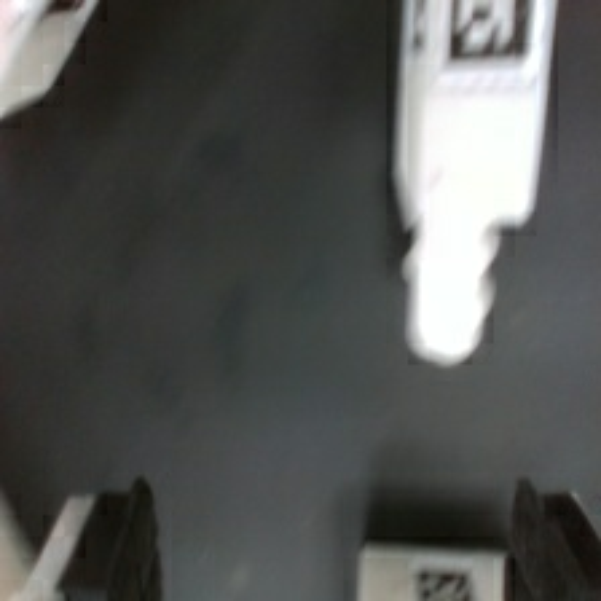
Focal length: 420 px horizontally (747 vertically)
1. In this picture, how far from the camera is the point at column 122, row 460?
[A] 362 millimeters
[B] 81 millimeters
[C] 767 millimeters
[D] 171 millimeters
D
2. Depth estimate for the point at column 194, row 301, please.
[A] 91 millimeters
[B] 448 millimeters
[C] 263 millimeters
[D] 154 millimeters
D
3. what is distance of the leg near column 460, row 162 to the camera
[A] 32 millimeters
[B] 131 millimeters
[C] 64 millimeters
B
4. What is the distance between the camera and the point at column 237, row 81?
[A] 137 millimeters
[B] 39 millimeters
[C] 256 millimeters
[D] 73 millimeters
A
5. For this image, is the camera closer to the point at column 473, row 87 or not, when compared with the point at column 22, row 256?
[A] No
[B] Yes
B
